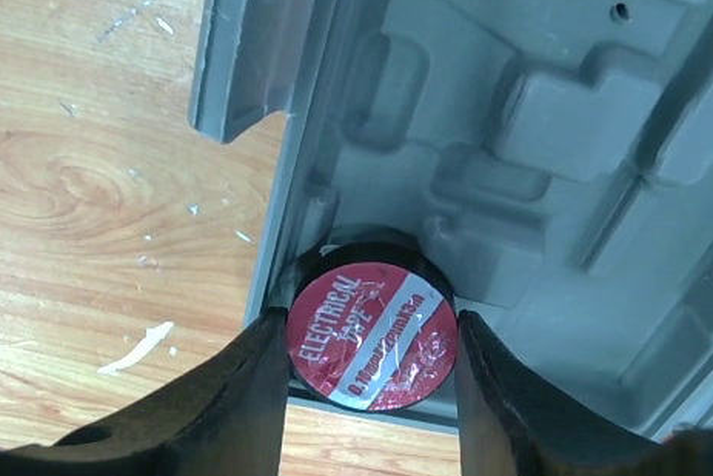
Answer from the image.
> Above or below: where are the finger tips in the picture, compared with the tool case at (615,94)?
Below
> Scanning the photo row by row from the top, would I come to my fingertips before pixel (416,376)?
Yes
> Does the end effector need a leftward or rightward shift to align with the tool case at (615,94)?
Right
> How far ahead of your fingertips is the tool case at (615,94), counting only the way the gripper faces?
18 millimetres
